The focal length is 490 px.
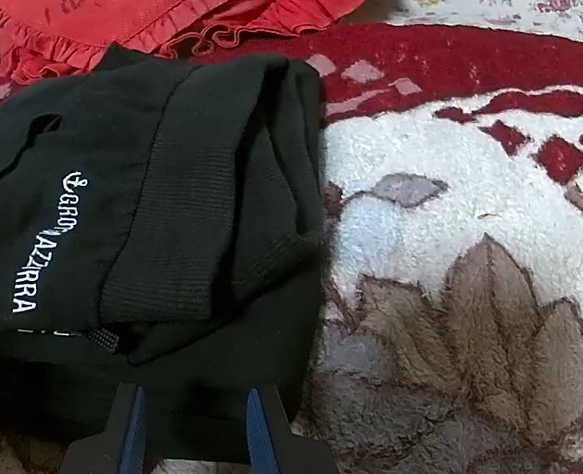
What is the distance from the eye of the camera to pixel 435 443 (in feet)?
0.470

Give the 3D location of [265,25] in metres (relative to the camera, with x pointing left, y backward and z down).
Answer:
(0.013, -0.335, -0.153)

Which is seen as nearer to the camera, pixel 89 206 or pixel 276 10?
pixel 89 206

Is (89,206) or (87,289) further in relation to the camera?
(89,206)

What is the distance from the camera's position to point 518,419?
145 mm

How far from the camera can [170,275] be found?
0.483ft

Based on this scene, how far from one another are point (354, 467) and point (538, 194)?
0.137 metres

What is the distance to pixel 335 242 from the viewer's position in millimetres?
195

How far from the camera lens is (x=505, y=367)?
0.157m

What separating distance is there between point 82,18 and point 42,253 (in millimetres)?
260

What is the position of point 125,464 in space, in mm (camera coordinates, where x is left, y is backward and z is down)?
(30, -81, 43)

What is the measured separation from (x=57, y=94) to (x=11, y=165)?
0.058 m

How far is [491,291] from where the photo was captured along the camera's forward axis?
17.2 cm

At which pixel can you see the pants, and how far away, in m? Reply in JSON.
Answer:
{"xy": [104, 219], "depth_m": 0.166}

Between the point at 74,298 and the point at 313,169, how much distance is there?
108mm

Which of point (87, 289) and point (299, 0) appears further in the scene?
point (299, 0)

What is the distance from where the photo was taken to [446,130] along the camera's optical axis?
22.7 cm

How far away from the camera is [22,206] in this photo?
0.545ft
